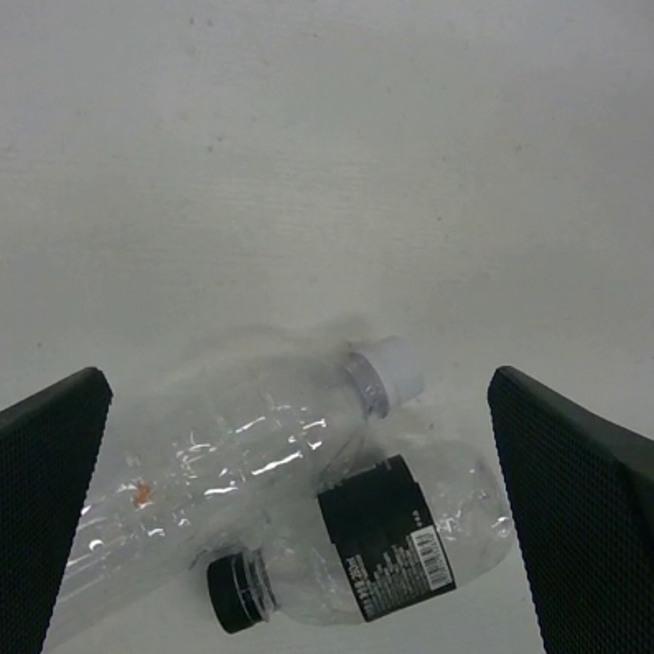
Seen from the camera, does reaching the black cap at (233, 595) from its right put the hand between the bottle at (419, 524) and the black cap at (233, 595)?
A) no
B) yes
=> B) yes
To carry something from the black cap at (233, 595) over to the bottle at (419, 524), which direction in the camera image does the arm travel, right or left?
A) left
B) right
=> B) right
